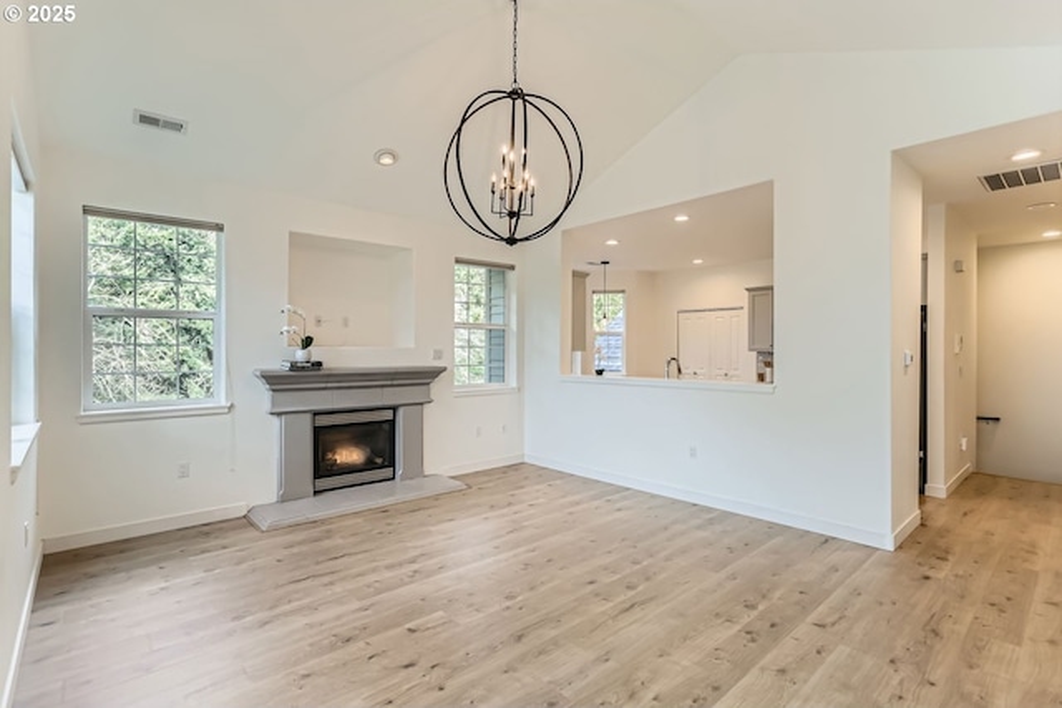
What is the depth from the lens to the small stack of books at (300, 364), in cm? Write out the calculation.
Opposite edges: (282, 365), (323, 365)
Physical size parallel to the image plane ≈ 34.6 cm
Size in the image = 323 - 282 = 41 px
Focal length ≈ 540 px
Distance from the camera = focal length · physical size / size in the image = 540 · 34.6 / 41 = 455.7 cm
